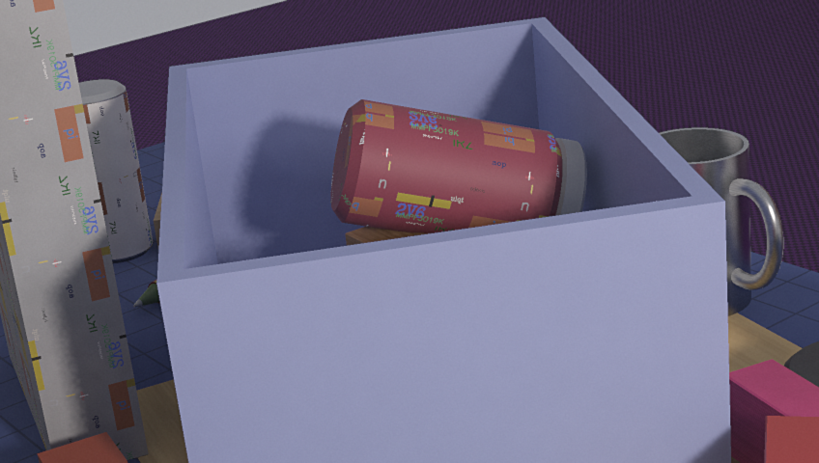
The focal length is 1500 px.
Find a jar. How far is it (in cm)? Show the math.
Location: (449, 171)
Edges: (335, 158), (583, 199)
Span in pixels = √((583 - 335)² + (199 - 158)²) = 251 px
Physical span ≈ 14.7 cm
Depth = focal length × physical span / span in pixels = 1500 × 14.7 / 251 = 87.8 cm
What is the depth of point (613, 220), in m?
0.682
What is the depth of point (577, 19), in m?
5.182
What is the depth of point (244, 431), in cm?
69.5
